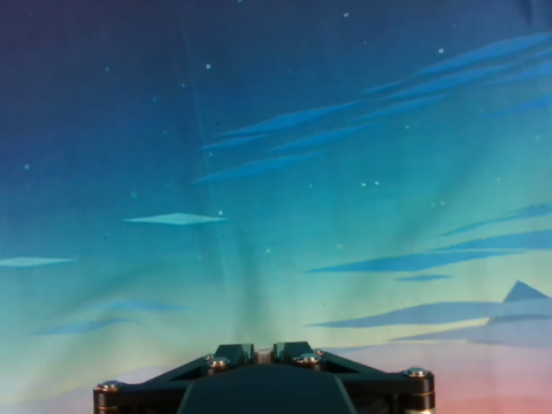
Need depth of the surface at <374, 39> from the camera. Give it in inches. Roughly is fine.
About 13 inches.

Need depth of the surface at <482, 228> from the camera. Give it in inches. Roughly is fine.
About 13 inches.

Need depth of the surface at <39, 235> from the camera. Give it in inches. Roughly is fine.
About 13 inches.

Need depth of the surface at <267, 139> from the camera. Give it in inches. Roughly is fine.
About 13 inches.

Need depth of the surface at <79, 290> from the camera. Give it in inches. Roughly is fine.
About 13 inches.

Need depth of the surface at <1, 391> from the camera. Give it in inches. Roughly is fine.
About 13 inches.

